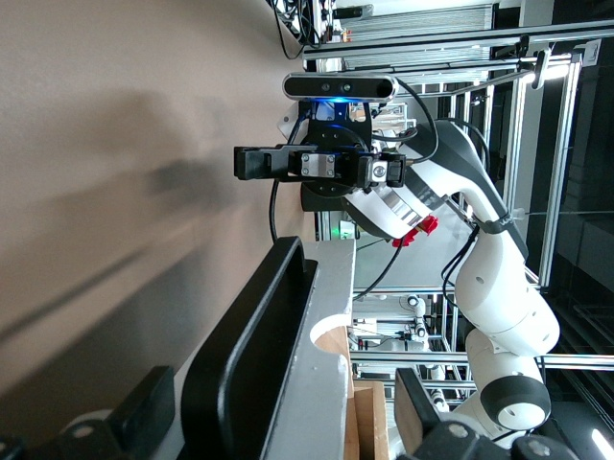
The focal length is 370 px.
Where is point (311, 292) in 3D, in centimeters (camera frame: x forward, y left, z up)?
(23.1, -0.1, -3.6)

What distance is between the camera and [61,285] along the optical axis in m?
0.234

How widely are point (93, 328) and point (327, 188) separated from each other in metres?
0.236

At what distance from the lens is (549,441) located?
96 millimetres

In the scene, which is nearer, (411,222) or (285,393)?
(285,393)

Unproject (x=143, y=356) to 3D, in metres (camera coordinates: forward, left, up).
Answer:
(0.319, 0.144, -0.106)

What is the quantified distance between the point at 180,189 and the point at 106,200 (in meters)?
0.118

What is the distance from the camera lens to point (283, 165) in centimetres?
34.9

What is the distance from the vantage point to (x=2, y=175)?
0.196 meters

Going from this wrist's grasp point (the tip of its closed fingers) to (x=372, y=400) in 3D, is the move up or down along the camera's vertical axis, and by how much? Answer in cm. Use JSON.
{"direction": "down", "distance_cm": 11.3}

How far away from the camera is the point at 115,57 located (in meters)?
0.289

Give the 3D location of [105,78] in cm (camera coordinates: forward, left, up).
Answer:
(27.6, 15.4, 11.7)

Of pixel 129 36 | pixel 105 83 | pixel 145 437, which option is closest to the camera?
pixel 145 437

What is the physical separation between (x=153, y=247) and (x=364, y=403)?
0.267 m

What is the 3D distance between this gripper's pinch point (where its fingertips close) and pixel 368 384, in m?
0.290

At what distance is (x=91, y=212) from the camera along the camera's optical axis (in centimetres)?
26.1

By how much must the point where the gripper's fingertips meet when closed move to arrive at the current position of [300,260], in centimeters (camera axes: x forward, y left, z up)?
(8.1, -0.4, 4.5)

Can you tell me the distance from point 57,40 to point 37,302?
0.164 m

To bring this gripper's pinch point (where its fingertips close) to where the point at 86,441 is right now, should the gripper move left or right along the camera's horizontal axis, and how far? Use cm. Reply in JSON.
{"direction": "left", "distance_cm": 4.9}

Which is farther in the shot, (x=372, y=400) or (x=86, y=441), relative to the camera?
(x=372, y=400)

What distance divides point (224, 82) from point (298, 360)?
0.456 metres

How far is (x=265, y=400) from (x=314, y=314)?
0.068 metres

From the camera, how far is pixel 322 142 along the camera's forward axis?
0.377 meters

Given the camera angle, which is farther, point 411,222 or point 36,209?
point 411,222

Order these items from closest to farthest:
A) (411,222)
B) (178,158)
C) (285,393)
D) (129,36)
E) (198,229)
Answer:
1. (285,393)
2. (129,36)
3. (178,158)
4. (198,229)
5. (411,222)

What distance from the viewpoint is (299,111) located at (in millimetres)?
384

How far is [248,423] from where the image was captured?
0.138 m
